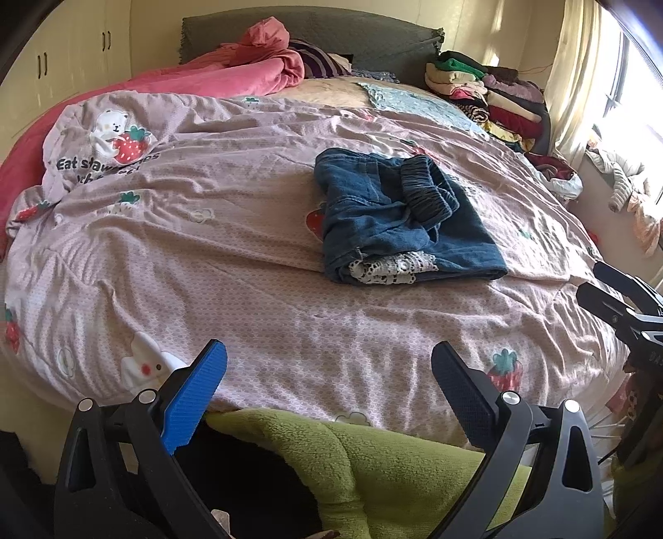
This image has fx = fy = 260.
Input: Camera-to-pink blanket at pixel (x=232, y=70) range? Reply in plain English.
Output: I'd say 0.608 meters.
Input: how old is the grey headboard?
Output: Can't tell its age from a photo.
Input: depth from camera for the blue denim pants at pixel (x=397, y=219)
Reply in plain English.
Output: Looks like 0.211 meters.
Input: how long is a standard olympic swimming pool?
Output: It's 50 metres long.
Input: The blue denim pants at pixel (x=397, y=219) are how far from the pink strawberry duvet at pixel (x=206, y=231)? Reply in plain English.
Output: That's roughly 0.185 meters.
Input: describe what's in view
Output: A bed with a strawberry-print cover and a folded denim garment on it, a stack of clothes by a curtained window, and gripper jaws in the foreground over a green cloth.
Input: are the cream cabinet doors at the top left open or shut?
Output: They're shut.
Input: Can you tell how far the green fleece at pixel (x=373, y=464) is from the camera? Reply in plain English.
Output: Roughly 0.114 meters from the viewpoint.
